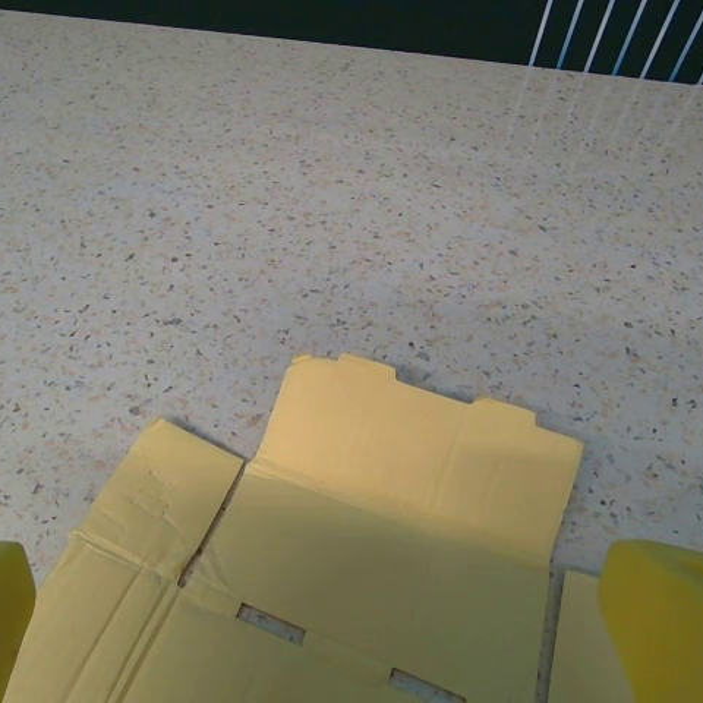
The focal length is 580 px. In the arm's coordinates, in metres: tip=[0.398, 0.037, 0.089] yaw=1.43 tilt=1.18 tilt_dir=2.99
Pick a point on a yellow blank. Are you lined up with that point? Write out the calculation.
Yellow blank: pixel (399, 498)
Going straight down, the gripper lands at: (303, 681)
Gap right in the image ≈ 0.031 m
Gap up in the image ≈ 0.052 m
Image right, in the arm's axes = (cos(yaw), sin(yaw)) = (cos(1.43), sin(1.43)) = (0.140, 0.990)
Image up, in the arm's axes = (-sin(yaw), cos(yaw)) = (-0.990, 0.140)
Move = gap right × image right + gap up × image up = 0.031 × (0.140, 0.990) + 0.052 × (-0.990, 0.140) = (-0.047, 0.038) m
Target = tip + move = (0.398, 0.037) + (-0.047, 0.038) = (0.351, 0.075) m
Length of the move = √((-0.047)² + 0.038²) = 0.060 m
Lined up (within 0.02 m)? 0.060 ≥ 0.02, so no
